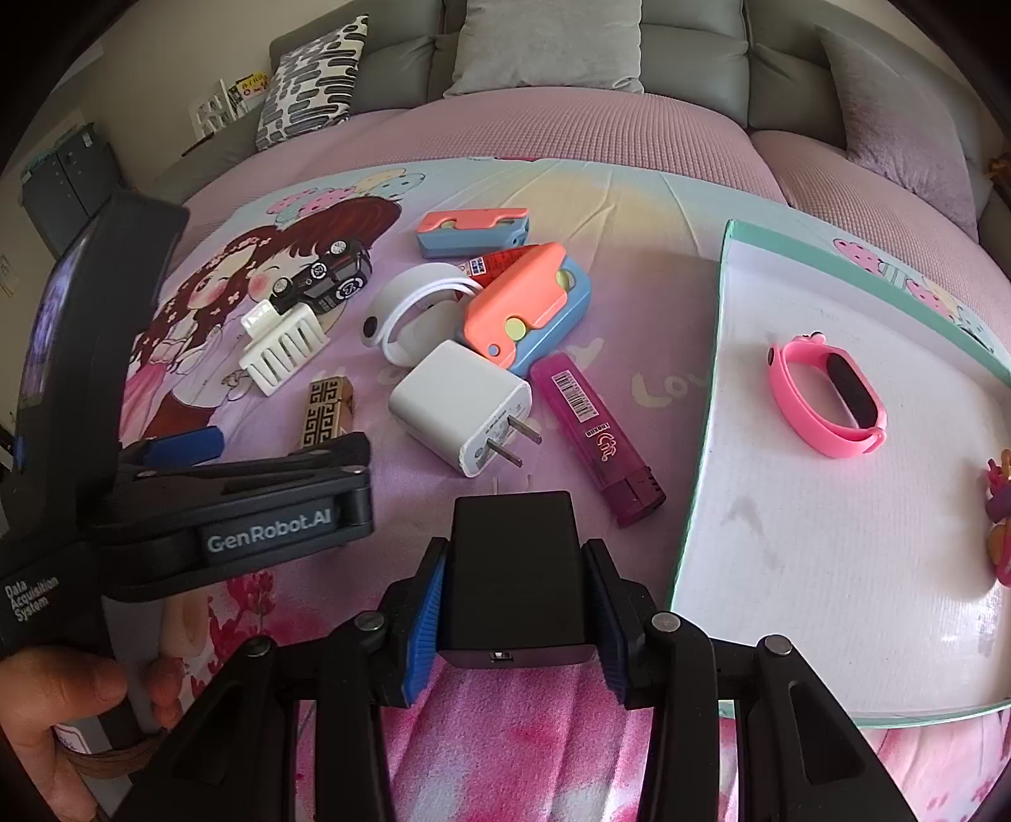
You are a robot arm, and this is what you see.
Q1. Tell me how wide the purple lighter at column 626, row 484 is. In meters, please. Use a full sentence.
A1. The physical width of the purple lighter at column 626, row 484 comes out to 0.019 meters.

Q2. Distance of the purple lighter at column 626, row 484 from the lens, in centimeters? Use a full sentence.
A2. The camera sees the purple lighter at column 626, row 484 at a depth of 13.4 centimeters.

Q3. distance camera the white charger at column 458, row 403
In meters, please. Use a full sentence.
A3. From the lens, the white charger at column 458, row 403 is about 0.144 meters away.

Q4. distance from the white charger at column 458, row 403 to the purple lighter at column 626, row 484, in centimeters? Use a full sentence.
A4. The segment joining the white charger at column 458, row 403 and the purple lighter at column 626, row 484 has a length of 6.8 centimeters.

